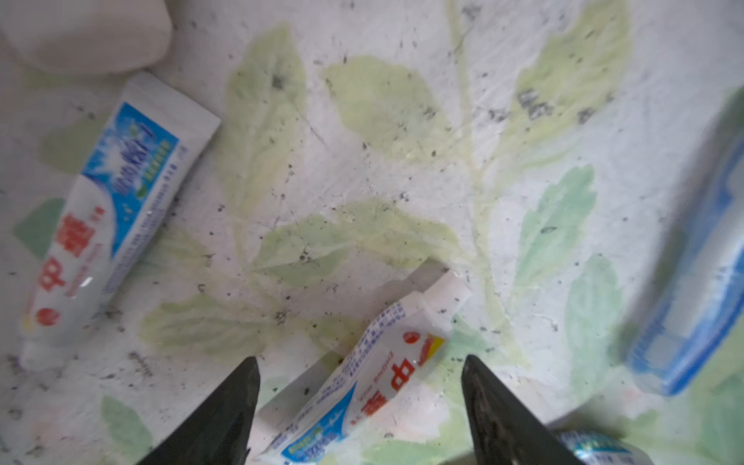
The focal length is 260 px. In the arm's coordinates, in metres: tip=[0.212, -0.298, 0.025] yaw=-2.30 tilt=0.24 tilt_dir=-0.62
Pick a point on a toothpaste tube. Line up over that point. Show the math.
Toothpaste tube: at (386, 362)
Going straight down, the gripper lands at: (364, 369)
Offset right in the picture ≈ 0.008 m
Offset up in the picture ≈ 0.003 m
Picture right, in the arm's axes = (cos(yaw), sin(yaw)) = (cos(-2.30), sin(-2.30)) = (-0.666, -0.746)
Picture up, in the arm's axes = (-sin(yaw), cos(yaw)) = (0.746, -0.666)
Move = offset right × picture right + offset up × picture up = 0.008 × (-0.666, -0.746) + 0.003 × (0.746, -0.666) = (-0.003, -0.008) m
Target = tip + move = (0.212, -0.298) + (-0.003, -0.008) = (0.209, -0.306) m
Distance to move = √((-0.003)² + (-0.008)²) = 0.009 m
Lined up already (within 0.02 m)? 0.009 < 0.02, so yes
